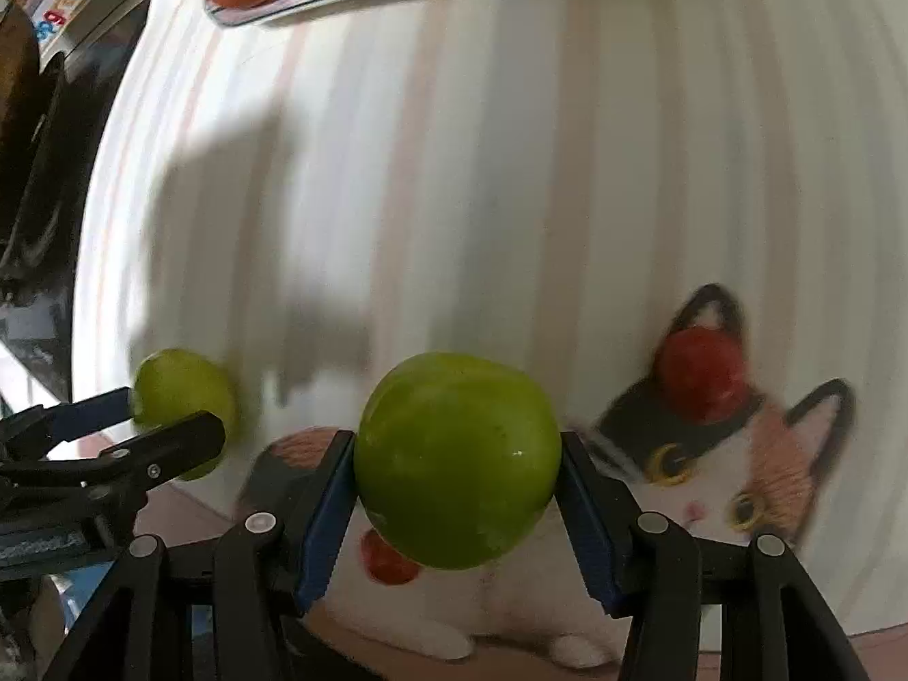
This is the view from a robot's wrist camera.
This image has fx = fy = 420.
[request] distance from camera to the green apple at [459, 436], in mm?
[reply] 88
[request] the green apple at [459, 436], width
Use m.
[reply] 0.048
